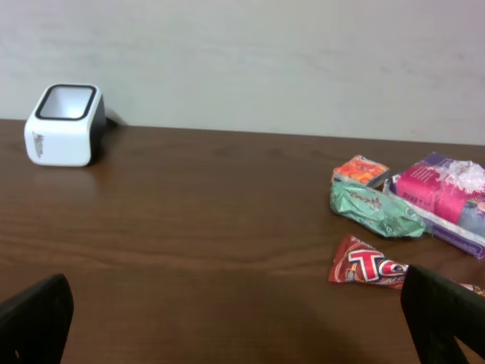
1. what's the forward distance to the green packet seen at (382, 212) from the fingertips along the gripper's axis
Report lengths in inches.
10.2 inches
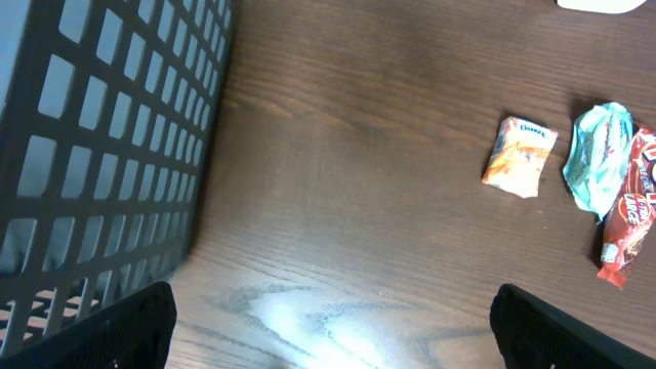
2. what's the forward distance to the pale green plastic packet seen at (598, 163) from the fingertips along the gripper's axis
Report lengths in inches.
9.2 inches
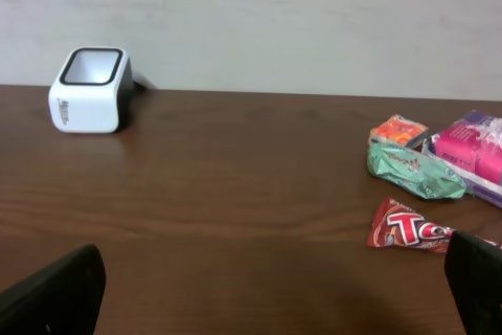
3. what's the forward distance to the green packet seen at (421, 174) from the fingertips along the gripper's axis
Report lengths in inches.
10.2 inches
